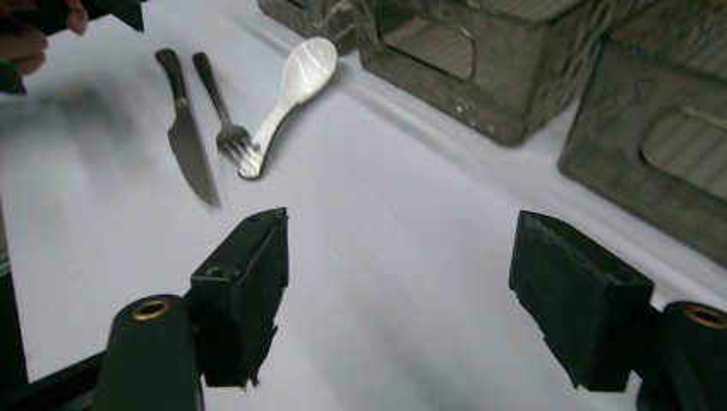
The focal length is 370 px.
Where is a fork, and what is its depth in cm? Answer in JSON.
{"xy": [234, 137], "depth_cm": 26.7}
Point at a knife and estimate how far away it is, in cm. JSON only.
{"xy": [186, 142], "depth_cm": 27.1}
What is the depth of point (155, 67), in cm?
35.3
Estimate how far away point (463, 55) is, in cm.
28.4
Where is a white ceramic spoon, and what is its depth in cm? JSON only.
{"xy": [311, 62], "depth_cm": 29.1}
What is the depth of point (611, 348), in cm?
6.8
